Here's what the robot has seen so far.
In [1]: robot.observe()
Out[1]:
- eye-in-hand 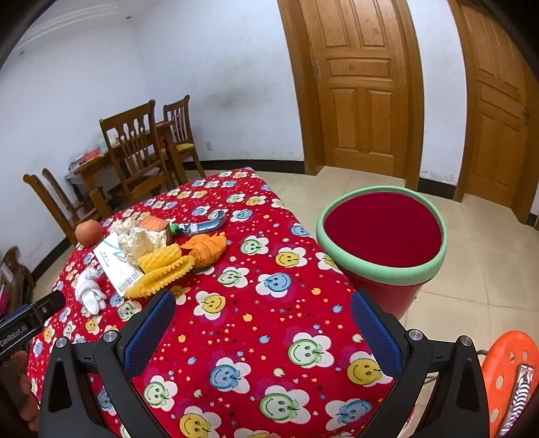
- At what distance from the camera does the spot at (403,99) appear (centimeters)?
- 110.3 cm
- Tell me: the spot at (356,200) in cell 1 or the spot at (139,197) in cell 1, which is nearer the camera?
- the spot at (356,200) in cell 1
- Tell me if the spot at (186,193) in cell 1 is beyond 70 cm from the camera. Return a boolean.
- false
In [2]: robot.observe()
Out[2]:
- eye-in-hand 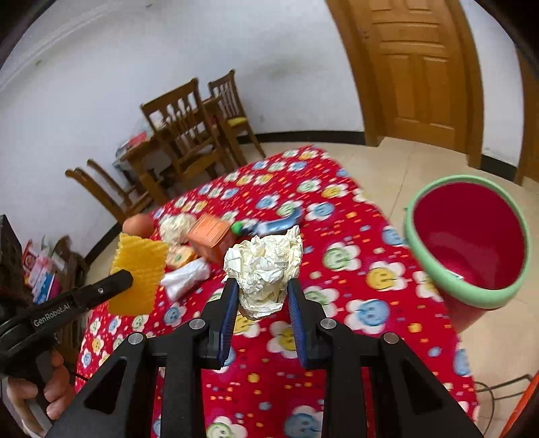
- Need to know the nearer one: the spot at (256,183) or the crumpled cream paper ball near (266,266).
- the crumpled cream paper ball near (266,266)
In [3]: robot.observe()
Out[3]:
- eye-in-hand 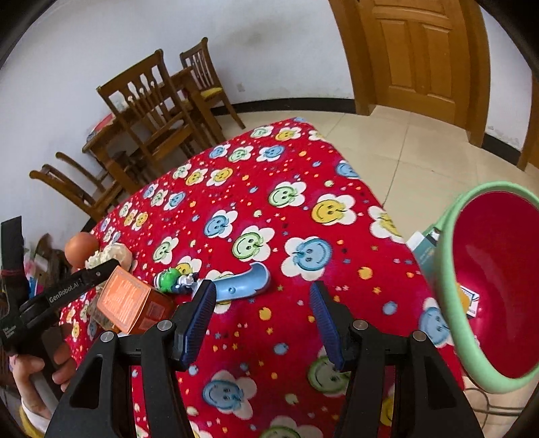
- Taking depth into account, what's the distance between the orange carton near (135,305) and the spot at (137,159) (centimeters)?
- 128.6 cm
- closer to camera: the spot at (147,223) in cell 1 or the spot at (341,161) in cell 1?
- the spot at (147,223) in cell 1
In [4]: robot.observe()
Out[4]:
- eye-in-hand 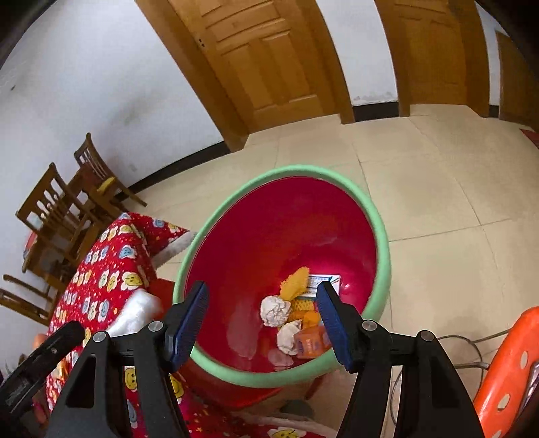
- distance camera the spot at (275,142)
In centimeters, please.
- 142.4 cm
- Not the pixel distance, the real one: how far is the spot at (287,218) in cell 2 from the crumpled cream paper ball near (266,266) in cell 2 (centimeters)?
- 16.9 cm
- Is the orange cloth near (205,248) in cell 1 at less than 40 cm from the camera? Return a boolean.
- true
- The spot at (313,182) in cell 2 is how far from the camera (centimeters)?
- 33.6 cm
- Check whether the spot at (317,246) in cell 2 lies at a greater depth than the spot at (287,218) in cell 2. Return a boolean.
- false
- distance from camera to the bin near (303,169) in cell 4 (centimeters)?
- 23.4 cm
